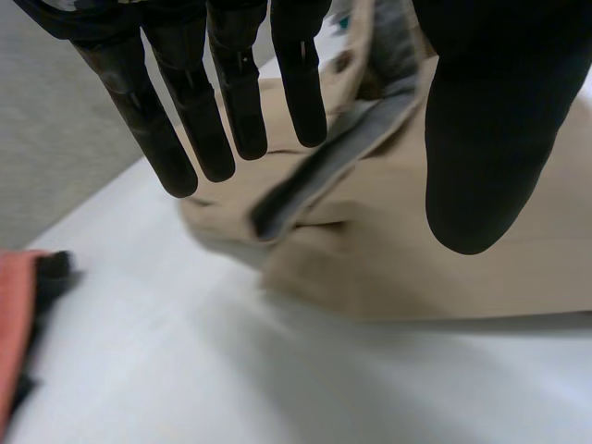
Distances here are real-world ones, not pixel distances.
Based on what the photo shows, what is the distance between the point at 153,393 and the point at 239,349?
0.063 metres

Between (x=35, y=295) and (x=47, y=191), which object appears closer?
(x=35, y=295)

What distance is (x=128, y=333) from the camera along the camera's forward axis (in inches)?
11.21

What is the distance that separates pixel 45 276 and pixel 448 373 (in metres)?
0.375

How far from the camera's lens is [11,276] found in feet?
1.108

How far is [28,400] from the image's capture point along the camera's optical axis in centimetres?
27.1

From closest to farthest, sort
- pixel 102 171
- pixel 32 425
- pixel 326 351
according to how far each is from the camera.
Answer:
pixel 326 351, pixel 32 425, pixel 102 171

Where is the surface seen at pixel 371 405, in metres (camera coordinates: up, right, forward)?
(-0.089, 0.037, 0.178)

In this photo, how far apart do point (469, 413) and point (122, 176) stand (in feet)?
2.277

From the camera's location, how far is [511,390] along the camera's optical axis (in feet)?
0.540

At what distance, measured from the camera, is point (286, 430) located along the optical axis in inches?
7.23

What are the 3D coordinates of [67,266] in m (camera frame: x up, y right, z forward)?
(-0.043, -0.237, 0.371)

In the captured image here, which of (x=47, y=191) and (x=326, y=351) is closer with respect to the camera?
(x=326, y=351)

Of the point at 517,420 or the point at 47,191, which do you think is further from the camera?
the point at 47,191

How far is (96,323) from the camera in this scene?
313 millimetres

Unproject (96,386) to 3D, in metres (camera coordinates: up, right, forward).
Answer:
(-0.114, -0.142, 0.255)

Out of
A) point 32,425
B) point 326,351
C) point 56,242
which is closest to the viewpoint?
point 326,351

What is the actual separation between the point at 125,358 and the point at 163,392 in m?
0.056

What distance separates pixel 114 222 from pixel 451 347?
0.445 meters

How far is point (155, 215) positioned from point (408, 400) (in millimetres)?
353

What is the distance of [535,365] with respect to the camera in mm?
169

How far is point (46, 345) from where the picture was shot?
0.318 m

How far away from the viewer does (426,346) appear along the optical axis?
0.190 meters
